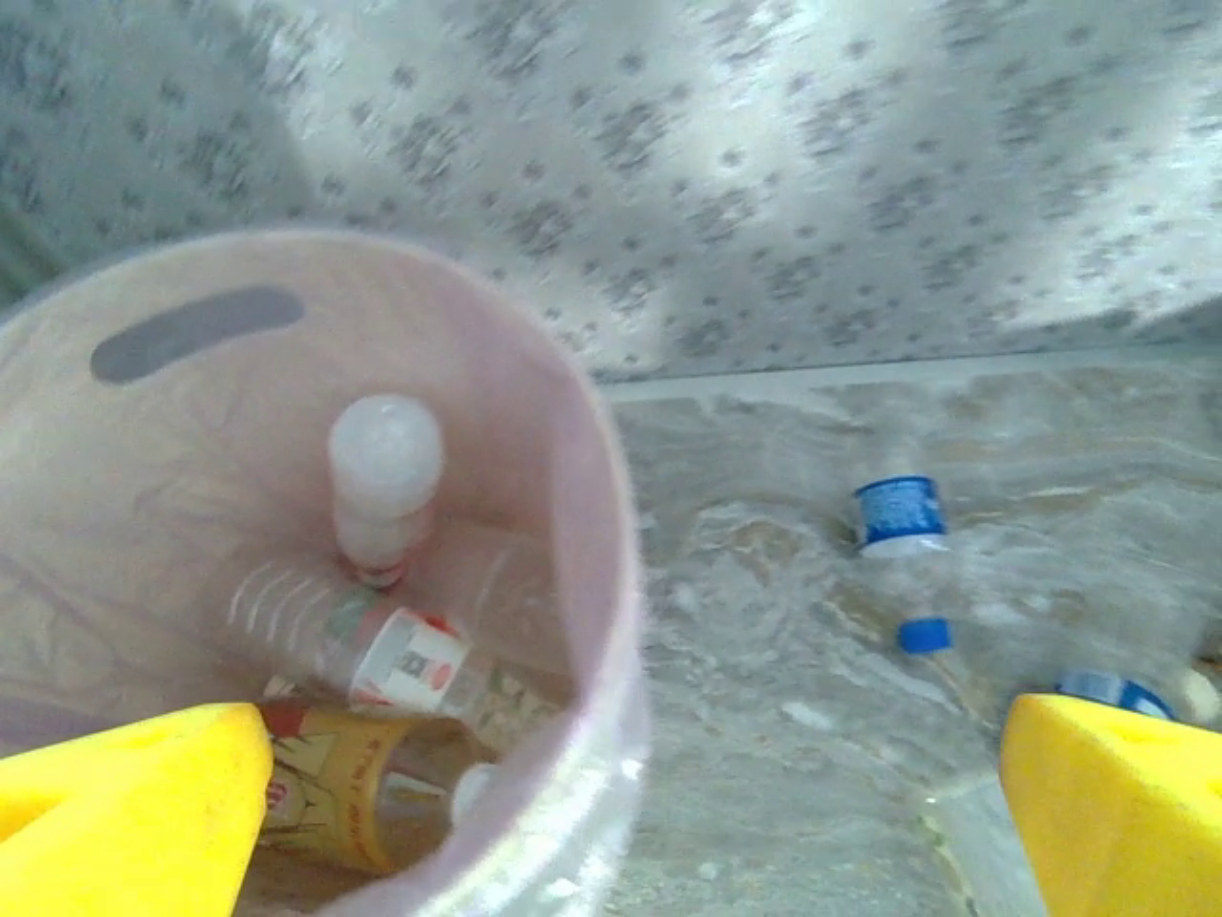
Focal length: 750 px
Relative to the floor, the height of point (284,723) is 0.159 metres.
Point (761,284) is 0.098 metres above the floor.
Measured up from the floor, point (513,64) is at 0.280 metres.
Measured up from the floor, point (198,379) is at 0.235 metres.
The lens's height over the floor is 0.518 metres.
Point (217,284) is 0.283 metres above the floor.
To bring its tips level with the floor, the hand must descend 0.420 metres.
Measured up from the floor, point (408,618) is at 0.122 metres.
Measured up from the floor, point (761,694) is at 0.000 metres.
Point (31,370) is 0.284 metres above the floor.
